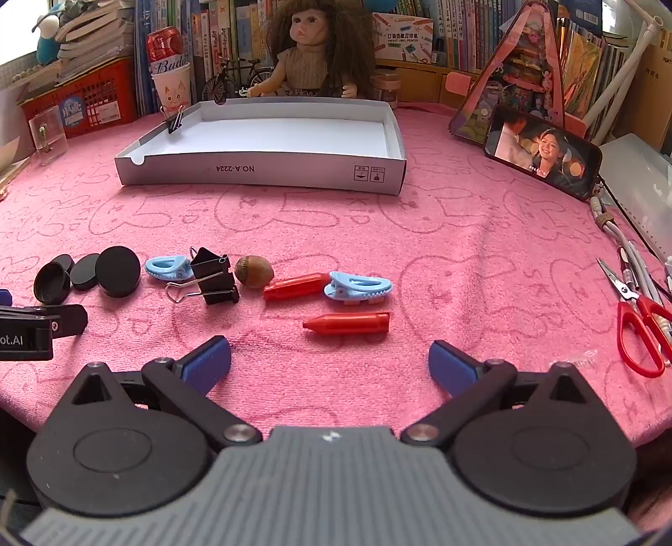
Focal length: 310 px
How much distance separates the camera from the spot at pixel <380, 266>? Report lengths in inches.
8.2 inches

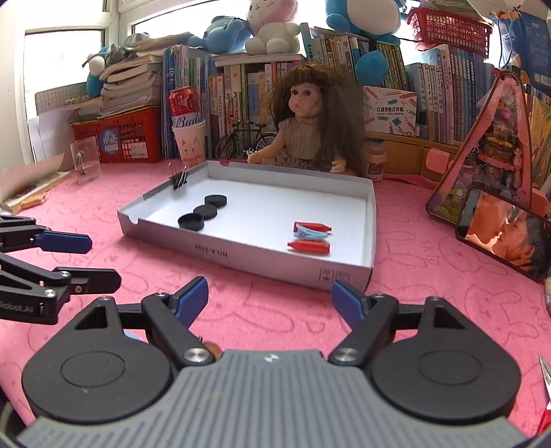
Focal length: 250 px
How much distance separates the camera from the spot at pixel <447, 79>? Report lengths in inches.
15.6 inches

